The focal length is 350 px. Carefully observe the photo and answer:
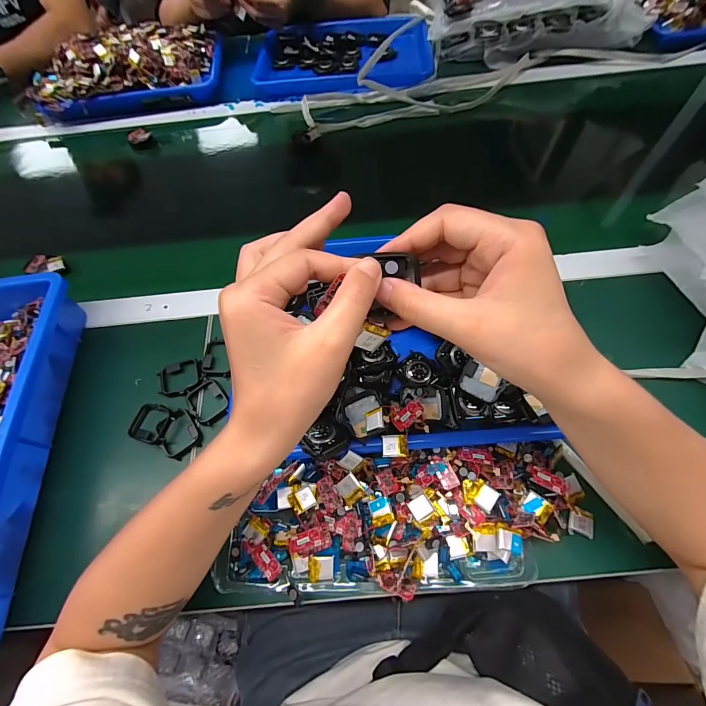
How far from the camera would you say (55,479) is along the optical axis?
0.350 m

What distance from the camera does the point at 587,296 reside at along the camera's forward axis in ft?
1.325

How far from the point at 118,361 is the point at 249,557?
0.282 metres

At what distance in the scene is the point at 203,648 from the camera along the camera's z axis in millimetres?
695

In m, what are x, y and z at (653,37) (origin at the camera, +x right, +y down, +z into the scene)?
(0.534, -0.561, 0.618)

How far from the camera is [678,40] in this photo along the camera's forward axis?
0.609 meters

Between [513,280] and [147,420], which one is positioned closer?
[513,280]

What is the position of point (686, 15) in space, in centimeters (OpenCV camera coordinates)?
(56.2, -56.9, 58.6)

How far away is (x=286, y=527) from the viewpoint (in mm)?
292

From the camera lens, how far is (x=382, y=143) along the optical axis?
1.054 metres

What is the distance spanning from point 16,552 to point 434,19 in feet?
3.192

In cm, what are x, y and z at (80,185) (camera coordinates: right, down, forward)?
(-93.9, -57.7, 119.8)

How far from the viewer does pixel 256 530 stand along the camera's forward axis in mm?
303

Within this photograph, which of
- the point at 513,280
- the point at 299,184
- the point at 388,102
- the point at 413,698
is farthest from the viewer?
the point at 299,184

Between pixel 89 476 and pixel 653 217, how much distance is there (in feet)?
2.269

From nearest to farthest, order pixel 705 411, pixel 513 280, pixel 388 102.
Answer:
pixel 513 280, pixel 705 411, pixel 388 102

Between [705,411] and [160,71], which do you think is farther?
[160,71]

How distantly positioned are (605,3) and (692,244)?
1.706 feet

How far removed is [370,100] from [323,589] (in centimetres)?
72.2

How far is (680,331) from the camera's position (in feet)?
1.185

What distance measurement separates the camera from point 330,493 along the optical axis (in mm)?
301

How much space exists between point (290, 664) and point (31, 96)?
0.990m
